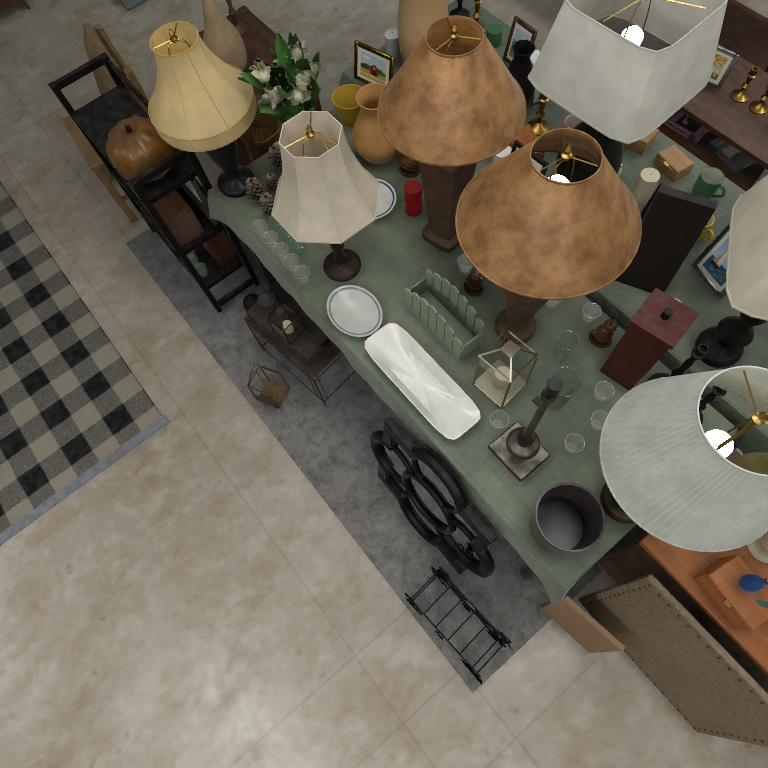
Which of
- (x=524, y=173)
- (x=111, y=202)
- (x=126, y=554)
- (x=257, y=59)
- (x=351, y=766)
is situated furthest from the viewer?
(x=111, y=202)

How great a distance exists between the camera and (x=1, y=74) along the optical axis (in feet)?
12.458

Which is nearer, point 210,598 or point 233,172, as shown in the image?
point 233,172

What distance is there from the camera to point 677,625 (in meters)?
1.754

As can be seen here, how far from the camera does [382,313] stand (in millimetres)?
2051

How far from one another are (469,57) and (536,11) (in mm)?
2860

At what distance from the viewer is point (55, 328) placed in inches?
118.35

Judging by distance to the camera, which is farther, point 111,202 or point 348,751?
point 111,202

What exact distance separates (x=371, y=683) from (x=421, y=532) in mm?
618

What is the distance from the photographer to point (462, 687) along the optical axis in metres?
2.247

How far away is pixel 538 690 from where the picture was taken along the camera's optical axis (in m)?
2.225

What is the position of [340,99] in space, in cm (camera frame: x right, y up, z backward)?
(-18.1, 118.2, -237.7)

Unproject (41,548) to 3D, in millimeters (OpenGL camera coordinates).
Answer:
(-1542, -740, -2574)

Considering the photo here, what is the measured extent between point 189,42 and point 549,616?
2.465 meters

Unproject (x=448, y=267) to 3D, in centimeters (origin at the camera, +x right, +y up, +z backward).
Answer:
(23.7, 42.9, -210.5)

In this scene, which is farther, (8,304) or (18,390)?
(8,304)

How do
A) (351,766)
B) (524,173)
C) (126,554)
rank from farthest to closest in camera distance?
(126,554)
(351,766)
(524,173)

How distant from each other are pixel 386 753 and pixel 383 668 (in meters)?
0.291

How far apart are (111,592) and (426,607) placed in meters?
1.362

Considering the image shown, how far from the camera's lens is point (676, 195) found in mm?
1723

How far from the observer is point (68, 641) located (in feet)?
7.925

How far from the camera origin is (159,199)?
2257 mm

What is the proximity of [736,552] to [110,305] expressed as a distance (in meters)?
2.990
